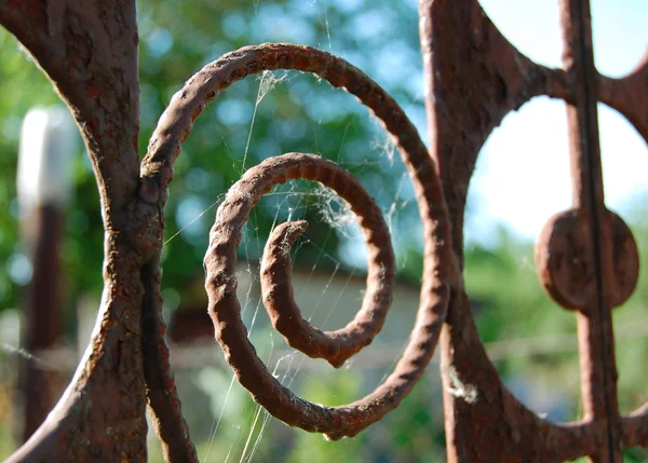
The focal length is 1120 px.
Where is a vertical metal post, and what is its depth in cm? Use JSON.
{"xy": [43, 249], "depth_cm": 257.7}
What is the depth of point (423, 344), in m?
1.188
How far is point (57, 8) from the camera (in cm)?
109.6
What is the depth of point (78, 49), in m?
1.100
